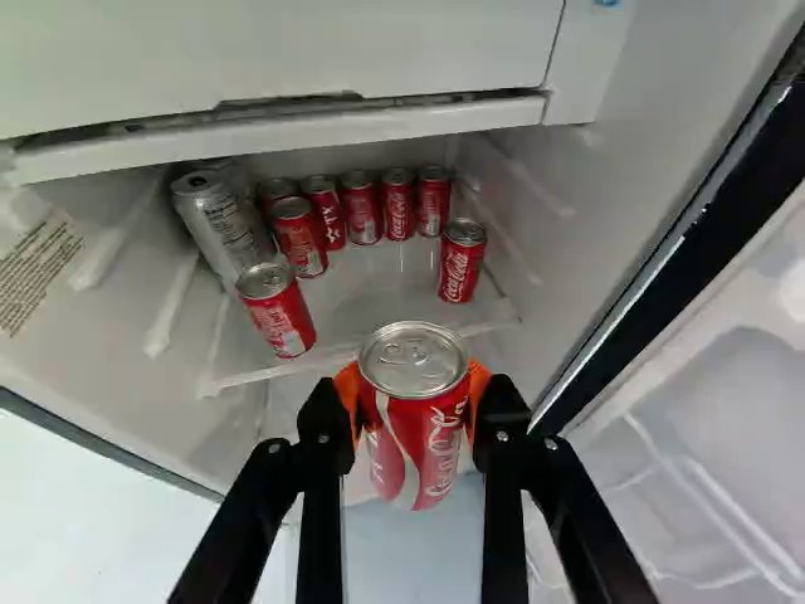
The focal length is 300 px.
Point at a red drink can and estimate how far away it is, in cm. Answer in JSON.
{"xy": [398, 195], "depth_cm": 46.0}
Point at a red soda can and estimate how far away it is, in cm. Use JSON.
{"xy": [297, 225], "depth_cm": 39.2}
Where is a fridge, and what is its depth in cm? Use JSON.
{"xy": [619, 139], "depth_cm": 21.4}
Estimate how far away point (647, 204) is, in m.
0.21
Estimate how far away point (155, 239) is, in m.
0.30
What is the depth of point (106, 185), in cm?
24.6
